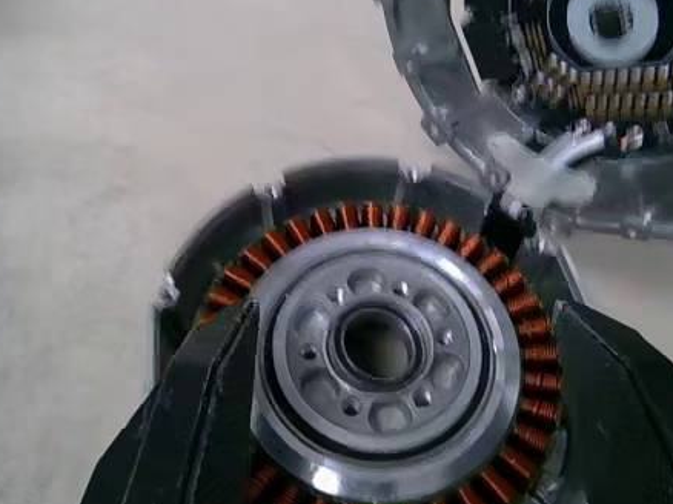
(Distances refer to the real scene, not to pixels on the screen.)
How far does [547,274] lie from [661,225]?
24mm

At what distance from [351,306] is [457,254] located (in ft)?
0.086

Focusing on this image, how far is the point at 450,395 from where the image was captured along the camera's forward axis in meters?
0.113

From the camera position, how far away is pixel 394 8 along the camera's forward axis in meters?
0.123

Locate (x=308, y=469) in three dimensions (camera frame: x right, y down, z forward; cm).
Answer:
(-0.5, 3.7, 10.6)

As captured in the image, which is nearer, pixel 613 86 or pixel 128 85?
pixel 613 86

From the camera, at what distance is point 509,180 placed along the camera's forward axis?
128 mm

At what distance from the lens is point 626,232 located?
0.387 feet

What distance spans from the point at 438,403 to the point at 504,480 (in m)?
0.017

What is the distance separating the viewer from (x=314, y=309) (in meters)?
0.123

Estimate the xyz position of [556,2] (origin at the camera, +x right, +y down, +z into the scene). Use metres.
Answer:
(0.040, -0.045, 0.107)

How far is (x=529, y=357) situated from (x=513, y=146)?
0.043 m

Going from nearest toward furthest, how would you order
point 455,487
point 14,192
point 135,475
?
1. point 135,475
2. point 455,487
3. point 14,192

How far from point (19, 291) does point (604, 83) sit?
14.2 cm

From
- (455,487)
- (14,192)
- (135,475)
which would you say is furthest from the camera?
(14,192)

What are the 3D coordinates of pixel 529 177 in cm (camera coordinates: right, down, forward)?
(4.0, -1.6, 12.4)

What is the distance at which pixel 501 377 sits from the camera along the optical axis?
11.4 centimetres

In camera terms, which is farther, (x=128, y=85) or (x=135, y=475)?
(x=128, y=85)

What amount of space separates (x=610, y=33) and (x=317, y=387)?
0.084 metres

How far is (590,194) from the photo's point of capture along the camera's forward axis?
0.119 m

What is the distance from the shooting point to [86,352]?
143 mm

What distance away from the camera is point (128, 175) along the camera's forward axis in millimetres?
172

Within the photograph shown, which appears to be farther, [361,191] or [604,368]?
[361,191]
